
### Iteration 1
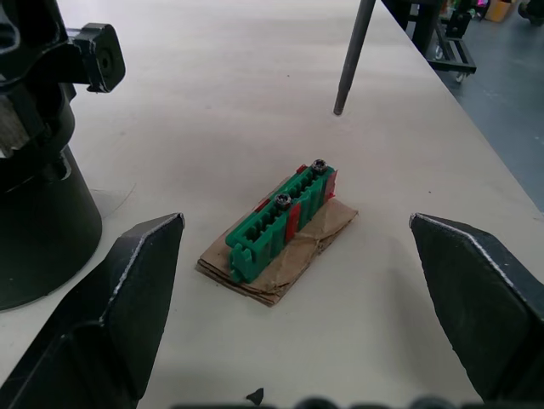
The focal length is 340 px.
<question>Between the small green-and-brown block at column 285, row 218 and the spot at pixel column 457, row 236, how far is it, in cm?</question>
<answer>4.5 cm</answer>

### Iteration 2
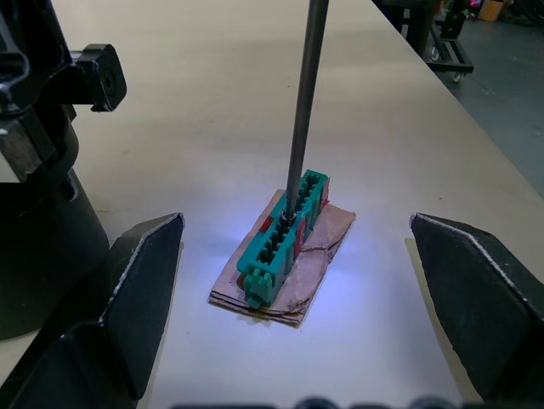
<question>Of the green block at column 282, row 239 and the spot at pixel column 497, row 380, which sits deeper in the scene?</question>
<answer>the green block at column 282, row 239</answer>
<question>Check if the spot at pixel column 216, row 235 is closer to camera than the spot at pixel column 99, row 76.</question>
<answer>no</answer>
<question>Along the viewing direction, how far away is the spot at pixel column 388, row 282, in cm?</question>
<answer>10.0 cm</answer>

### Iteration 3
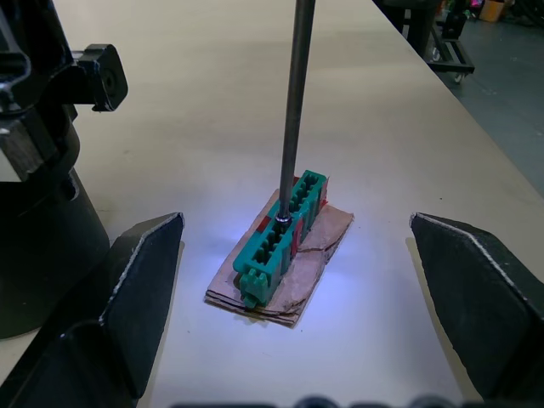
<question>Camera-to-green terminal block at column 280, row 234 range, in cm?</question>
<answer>9.7 cm</answer>
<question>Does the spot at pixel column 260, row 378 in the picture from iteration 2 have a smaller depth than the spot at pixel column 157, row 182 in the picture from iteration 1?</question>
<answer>yes</answer>
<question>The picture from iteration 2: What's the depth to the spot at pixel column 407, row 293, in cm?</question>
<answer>9.7 cm</answer>
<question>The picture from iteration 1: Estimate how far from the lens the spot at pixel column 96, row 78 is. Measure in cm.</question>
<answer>7.2 cm</answer>
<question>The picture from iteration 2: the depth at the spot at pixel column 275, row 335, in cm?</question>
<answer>8.9 cm</answer>
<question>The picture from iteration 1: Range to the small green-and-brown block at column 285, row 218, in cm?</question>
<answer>9.7 cm</answer>
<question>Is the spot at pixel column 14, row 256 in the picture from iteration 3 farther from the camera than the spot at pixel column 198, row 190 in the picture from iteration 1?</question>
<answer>no</answer>
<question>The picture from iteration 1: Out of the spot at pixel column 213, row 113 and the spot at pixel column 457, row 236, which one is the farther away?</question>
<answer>the spot at pixel column 213, row 113</answer>
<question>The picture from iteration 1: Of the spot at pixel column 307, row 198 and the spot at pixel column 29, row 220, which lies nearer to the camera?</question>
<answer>the spot at pixel column 29, row 220</answer>
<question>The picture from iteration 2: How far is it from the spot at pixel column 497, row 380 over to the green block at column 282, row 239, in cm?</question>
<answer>5.8 cm</answer>
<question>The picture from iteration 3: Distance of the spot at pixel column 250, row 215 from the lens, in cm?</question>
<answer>12.0 cm</answer>
